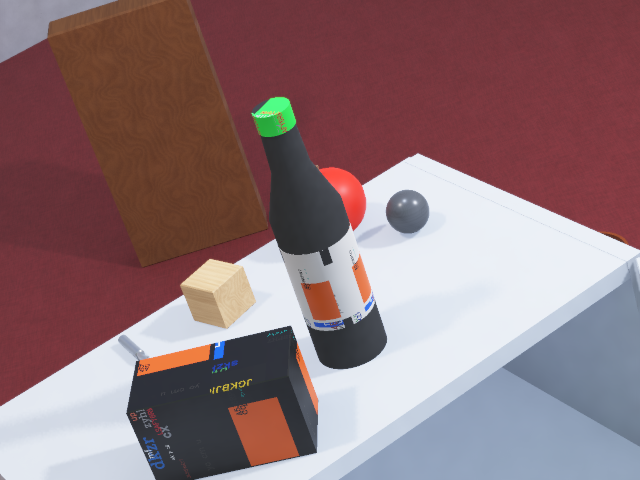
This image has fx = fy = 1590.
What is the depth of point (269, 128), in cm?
119.6
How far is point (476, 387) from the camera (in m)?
1.597
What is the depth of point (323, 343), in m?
1.288
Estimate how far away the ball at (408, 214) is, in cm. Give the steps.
True size ≈ 3.9 cm
Opposite edges: (408, 190), (408, 233)
Size in pixels = 233 − 190 = 43 px
Distance from the camera = focal length × true size / size in pixels = 1590 × 3.9 / 43 = 144.2 cm
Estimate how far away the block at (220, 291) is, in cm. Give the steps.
True size ≈ 6.4 cm
Opposite edges: (192, 316), (244, 271)
Size in pixels = √((244 − 192)² + (316 − 271)²) = 69 px
Distance from the camera = focal length × true size / size in pixels = 1590 × 6.4 / 69 = 147.5 cm
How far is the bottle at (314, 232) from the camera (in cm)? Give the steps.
True size ≈ 5.8 cm
Opposite edges: (278, 244), (348, 221)
Size in pixels = √((348 − 278)² + (244 − 221)²) = 74 px
Distance from the camera = focal length × true size / size in pixels = 1590 × 5.8 / 74 = 124.6 cm
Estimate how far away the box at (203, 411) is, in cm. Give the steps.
True size ≈ 14.3 cm
Opposite edges: (133, 428), (312, 387)
Size in pixels = √((312 − 133)² + (428 − 387)²) = 184 px
Distance from the camera = focal length × true size / size in pixels = 1590 × 14.3 / 184 = 123.6 cm
